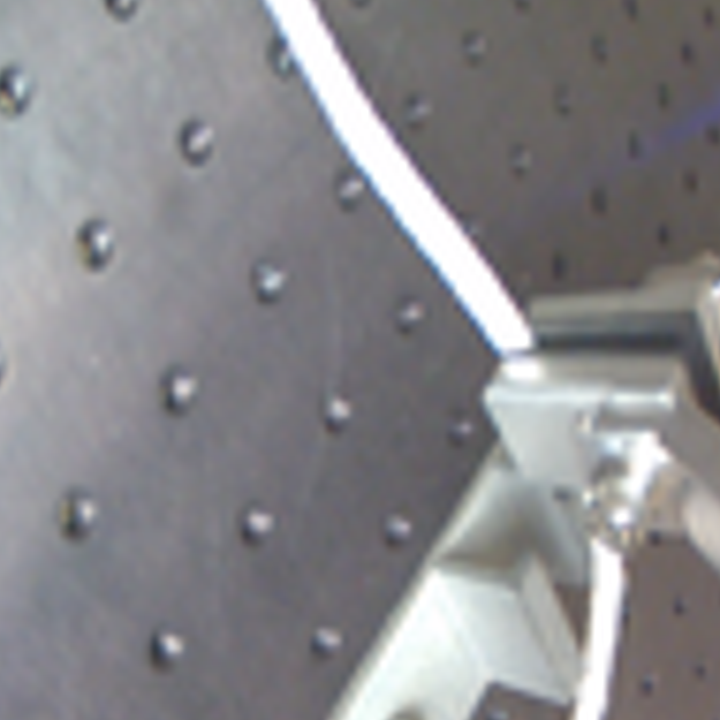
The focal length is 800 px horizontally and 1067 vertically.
### Camera-to-point (18, 56) range?
about 118 mm

### What's the z-distance of point (94, 413) from the camera?
about 125 mm

### When you look at this picture and think about how far things are from the camera, which would you say is nearer, point (41, 443) or point (216, 200)?
point (41, 443)

### Work out how much farther point (526, 64) lies from the camera than point (246, 511) does.
about 53 mm

